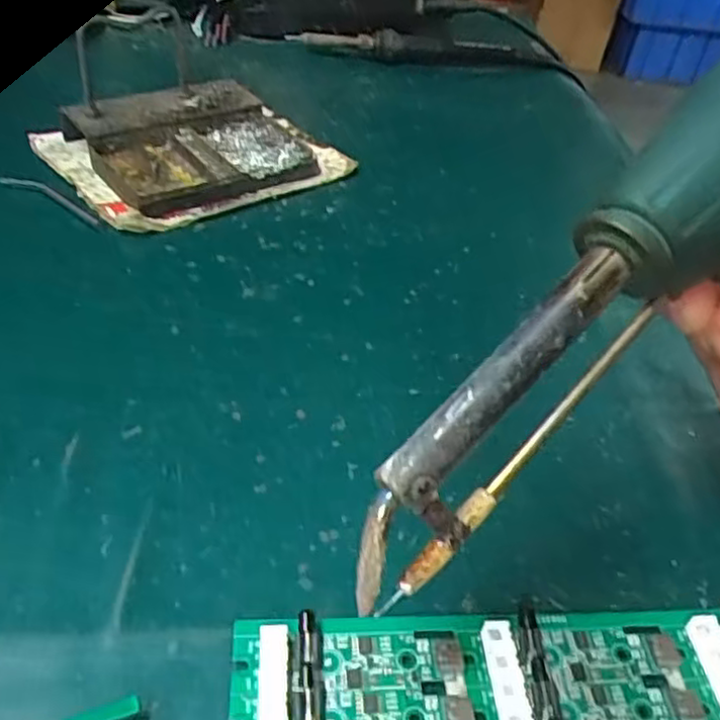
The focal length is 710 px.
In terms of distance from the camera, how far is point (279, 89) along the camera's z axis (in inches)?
20.09

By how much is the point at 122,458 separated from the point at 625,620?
6.79 inches

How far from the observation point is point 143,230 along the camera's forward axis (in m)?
0.354

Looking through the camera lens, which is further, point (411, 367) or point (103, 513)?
point (411, 367)

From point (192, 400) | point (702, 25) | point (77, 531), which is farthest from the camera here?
point (702, 25)

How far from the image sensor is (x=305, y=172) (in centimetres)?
40.4

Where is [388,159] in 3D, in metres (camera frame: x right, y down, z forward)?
(0.018, -0.127, 0.449)

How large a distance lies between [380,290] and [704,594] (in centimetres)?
18.6

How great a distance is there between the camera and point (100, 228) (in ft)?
1.161

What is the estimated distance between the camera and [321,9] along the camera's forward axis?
568 millimetres

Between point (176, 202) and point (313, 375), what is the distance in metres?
0.137

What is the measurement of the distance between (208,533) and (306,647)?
5.2 centimetres

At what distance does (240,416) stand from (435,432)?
0.385 feet

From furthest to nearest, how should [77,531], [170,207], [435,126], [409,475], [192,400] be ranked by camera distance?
1. [435,126]
2. [170,207]
3. [192,400]
4. [77,531]
5. [409,475]

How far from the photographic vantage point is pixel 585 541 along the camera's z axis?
242mm

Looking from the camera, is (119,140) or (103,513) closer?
(103,513)

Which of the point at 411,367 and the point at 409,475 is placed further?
the point at 411,367

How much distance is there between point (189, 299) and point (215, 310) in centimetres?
1.4

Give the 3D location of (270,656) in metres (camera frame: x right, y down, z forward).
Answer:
(-0.024, 0.080, 0.193)

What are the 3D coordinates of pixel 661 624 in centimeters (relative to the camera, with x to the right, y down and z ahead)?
(9.1, 8.0, 21.6)

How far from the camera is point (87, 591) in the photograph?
0.208 m

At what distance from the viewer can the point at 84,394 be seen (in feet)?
0.879

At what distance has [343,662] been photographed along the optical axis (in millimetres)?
197
